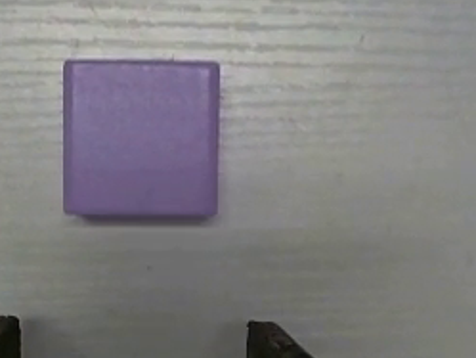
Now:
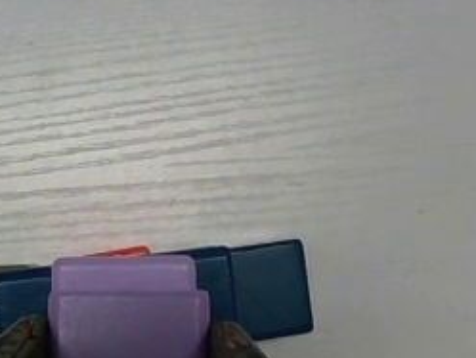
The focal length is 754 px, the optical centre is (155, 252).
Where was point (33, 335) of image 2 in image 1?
on the gripper
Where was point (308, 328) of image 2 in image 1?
out of view
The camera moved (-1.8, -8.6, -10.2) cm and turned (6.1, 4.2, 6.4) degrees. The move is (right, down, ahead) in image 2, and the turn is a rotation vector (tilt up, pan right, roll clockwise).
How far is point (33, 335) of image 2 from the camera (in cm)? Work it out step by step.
Match in image 1: it moves with the camera, so can't triangulate
Depth by eye ≈ 13.2 cm
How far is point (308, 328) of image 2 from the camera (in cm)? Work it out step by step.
Match in image 1: out of view, so can't triangulate
Depth by eye ≈ 23.6 cm
